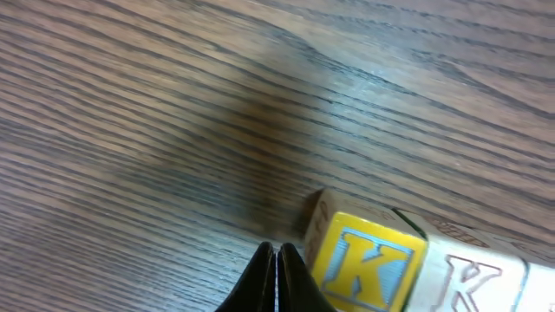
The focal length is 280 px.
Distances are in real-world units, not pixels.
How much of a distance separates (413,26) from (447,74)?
2.3 cm

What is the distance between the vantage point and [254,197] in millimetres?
115

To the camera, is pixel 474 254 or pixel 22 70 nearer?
pixel 474 254

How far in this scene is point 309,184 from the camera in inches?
4.46

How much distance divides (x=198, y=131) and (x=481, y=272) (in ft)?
0.349

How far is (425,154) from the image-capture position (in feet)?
0.360

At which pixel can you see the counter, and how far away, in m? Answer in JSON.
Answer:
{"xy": [130, 103], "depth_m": 0.113}

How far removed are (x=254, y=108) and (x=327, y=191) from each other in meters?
0.043

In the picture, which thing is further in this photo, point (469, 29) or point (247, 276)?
point (469, 29)

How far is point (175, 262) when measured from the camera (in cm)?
12.0

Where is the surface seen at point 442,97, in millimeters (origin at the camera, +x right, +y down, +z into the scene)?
(64, -22, 107)

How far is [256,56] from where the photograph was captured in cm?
10.9

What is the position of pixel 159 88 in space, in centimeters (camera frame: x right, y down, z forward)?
(-4.6, -2.6, 11.2)

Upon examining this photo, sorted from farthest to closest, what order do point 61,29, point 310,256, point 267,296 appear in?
1. point 61,29
2. point 310,256
3. point 267,296

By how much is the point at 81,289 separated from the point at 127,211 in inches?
1.66

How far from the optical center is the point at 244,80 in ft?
0.361

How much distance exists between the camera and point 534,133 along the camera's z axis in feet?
0.351

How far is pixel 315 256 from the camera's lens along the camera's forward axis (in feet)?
0.275
